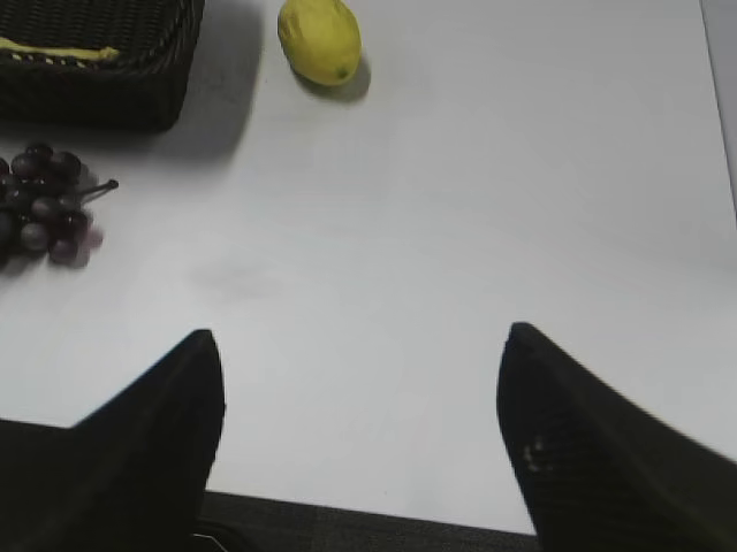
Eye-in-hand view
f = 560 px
Query: Please report the distance between the fingertips and the grapes. Report lengths in centimetres.
Result: The grapes sit 32.1 cm from the gripper's fingertips.
Query: How far left/right, up/down and in/out from the fingertips is the lemon? Report lengths in centimetres.
Result: Using the gripper's own axes, the move from the fingertips to the lemon is 2.7 cm left, 4.4 cm up and 34.7 cm forward.
Query: Along the approach direction, how far must the gripper still advance to reach the basket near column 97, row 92? Report lengths in centimetres.
Result: The forward offset of the basket from the gripper's fingertips along the gripper's axis is 27.7 cm.
Query: Looking at the image, how far left or right of the fingertips is the basket? Report lengths in centimetres.
Result: Measured sideways from the fingers, the position of the basket is 16.5 cm left.
